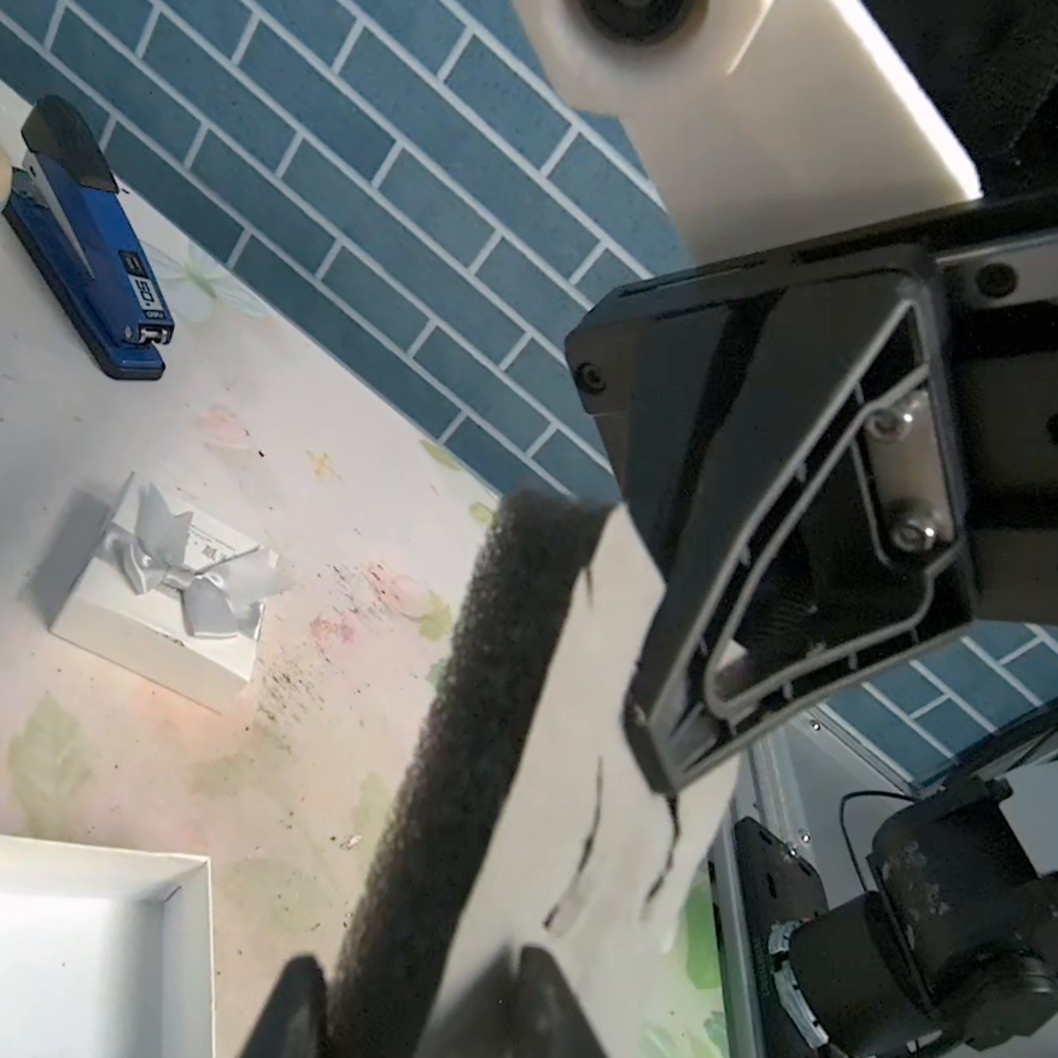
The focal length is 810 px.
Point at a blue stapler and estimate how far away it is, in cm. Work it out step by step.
Pixel: (62, 210)
Endpoints: (25, 123), (147, 379)
Size in pixels = sqrt((147 - 25)^2 + (379 - 123)^2) = 284 px
Actual size: about 15.0 cm
Depth = focal length * actual size / size in pixels = 810 * 15.0 / 284 = 42.8 cm
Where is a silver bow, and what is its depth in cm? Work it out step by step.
Pixel: (222, 591)
Endpoints: (108, 526), (262, 610)
Size in pixels = sqrt((262 - 108)^2 + (610 - 526)^2) = 175 px
Actual size: about 7.1 cm
Depth = focal length * actual size / size in pixels = 810 * 7.1 / 175 = 32.9 cm
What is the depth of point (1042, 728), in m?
0.670
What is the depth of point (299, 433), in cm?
49.7
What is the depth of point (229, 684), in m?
0.324
